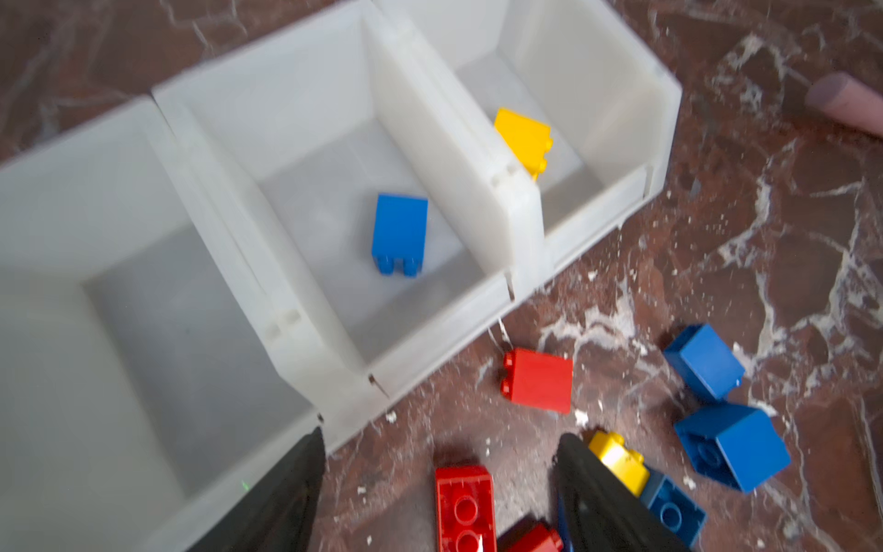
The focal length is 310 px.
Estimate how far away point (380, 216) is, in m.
0.191
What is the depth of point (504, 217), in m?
0.155
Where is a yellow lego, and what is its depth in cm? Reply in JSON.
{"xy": [623, 461], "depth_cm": 19.3}
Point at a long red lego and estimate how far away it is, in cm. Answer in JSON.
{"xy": [464, 485], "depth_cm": 18.0}
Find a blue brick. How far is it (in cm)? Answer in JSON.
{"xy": [734, 447], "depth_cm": 18.6}
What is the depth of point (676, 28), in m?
0.294
